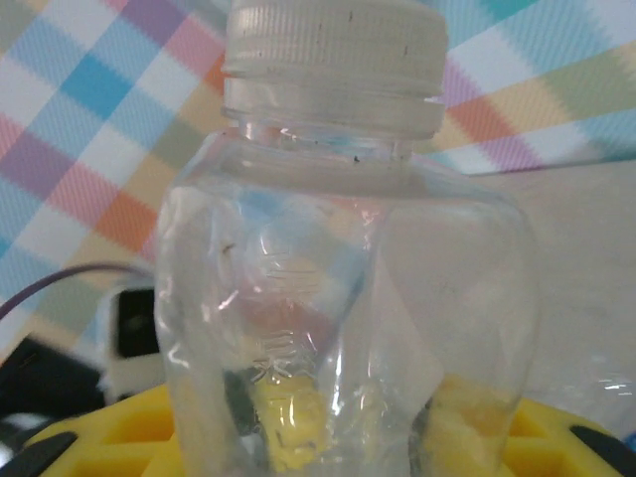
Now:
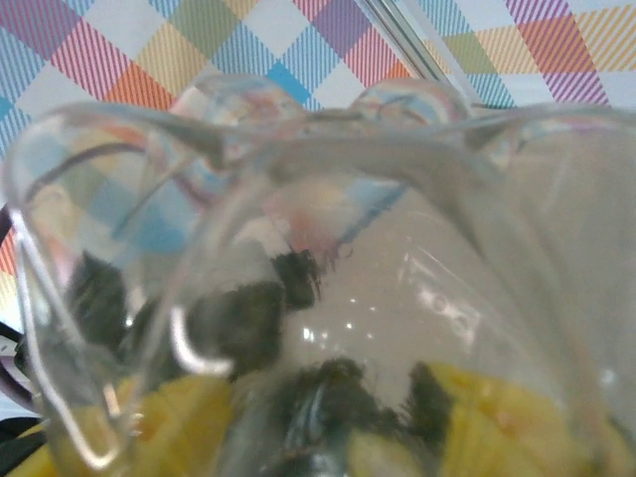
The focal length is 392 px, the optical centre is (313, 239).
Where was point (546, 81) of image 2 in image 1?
[481, 149]
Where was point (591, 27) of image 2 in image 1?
[501, 102]
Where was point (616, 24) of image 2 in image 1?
[518, 97]
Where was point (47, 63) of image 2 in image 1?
[43, 203]
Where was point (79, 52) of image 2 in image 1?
[72, 188]
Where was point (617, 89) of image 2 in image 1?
[538, 145]
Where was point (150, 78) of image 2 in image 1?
[137, 200]
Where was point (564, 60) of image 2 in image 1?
[490, 129]
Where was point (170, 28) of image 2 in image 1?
[152, 157]
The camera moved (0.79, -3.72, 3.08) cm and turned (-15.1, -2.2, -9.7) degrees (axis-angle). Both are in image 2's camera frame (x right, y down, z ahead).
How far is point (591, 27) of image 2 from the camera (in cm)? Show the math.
Match in image 1: (501, 102)
Lens distortion: small
Corrected for the turn = (501, 102) rotated by (15.1, 2.2, 9.7) degrees = (580, 10)
Parallax in y = 10 − 27 = -17 px
Pixels from centre = 10 − 239 = -229 px
Depth = (focal length × move down − pixels from centre × move ahead) ÷ parallax = (392 × (-3.72) − (-229) × 3.08) ÷ (-17) = (-1458.24 − (-705.32)) ÷ (-17) = -752.92 ÷ (-17) = 44.3 cm
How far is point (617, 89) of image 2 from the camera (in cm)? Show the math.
Match in image 1: (538, 145)
Lens distortion: small
Corrected for the turn = (538, 145) rotated by (15.1, 2.2, 9.7) degrees = (605, 70)
Parallax in y = 70 − 89 = -19 px
Pixels from centre = 70 − 239 = -169 px
Depth = (focal length × move down − pixels from centre × move ahead) ÷ parallax = (392 × (-3.72) − (-169) × 3.08) ÷ (-19) = (-1458.24 − (-520.52)) ÷ (-19) = -937.72 ÷ (-19) = 49.4 cm
